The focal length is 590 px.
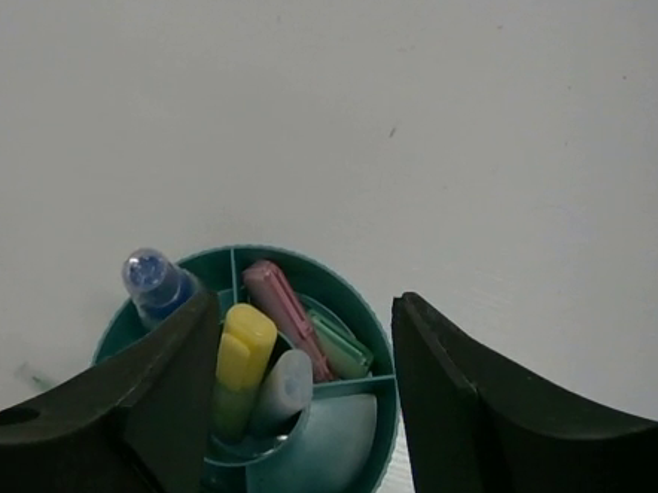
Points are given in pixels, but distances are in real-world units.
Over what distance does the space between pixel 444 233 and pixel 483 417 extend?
1.112 ft

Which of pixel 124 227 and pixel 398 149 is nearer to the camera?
pixel 124 227

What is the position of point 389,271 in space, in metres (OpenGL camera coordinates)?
(0.040, -0.017, -0.396)

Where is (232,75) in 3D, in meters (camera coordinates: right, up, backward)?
(-0.074, 0.132, -0.443)

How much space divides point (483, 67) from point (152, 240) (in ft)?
0.925

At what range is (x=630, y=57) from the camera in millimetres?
463

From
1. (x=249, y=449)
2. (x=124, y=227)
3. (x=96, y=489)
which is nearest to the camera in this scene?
(x=96, y=489)

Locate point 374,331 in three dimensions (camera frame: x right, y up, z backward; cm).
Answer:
(2.2, -4.2, -29.2)

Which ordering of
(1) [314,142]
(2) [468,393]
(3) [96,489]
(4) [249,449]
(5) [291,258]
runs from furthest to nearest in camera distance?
1. (1) [314,142]
2. (5) [291,258]
3. (4) [249,449]
4. (2) [468,393]
5. (3) [96,489]

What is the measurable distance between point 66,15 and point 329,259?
294 millimetres

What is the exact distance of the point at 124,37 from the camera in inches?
17.77

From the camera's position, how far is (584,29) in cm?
47.0

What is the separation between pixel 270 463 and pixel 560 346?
0.660ft

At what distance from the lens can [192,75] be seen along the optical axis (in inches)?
17.40

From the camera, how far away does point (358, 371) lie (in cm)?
32.3

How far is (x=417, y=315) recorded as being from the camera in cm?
12.5

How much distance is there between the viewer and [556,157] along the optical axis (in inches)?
16.93

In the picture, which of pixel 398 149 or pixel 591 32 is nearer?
pixel 398 149

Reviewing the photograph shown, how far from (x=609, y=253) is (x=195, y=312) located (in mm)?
358

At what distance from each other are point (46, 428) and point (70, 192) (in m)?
0.375

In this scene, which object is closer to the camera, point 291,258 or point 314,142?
point 291,258

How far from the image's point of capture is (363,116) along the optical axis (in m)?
0.435

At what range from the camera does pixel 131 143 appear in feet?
1.380
